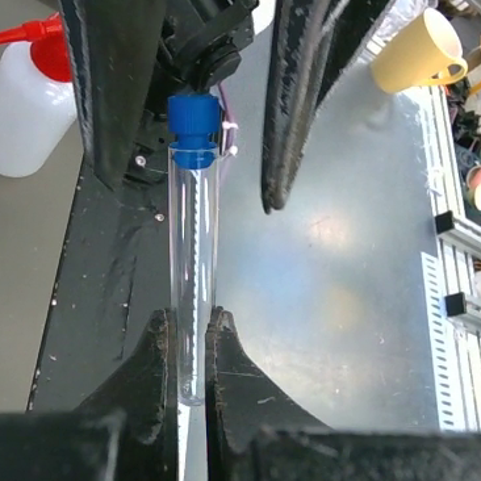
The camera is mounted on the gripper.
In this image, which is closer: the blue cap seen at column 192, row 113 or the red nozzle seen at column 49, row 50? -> blue cap
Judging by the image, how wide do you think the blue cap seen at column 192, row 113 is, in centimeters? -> 1.1
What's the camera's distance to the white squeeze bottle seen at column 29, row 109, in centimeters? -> 32.8
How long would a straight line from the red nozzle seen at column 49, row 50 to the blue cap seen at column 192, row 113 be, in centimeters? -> 21.2
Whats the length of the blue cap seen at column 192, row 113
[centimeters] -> 1.8
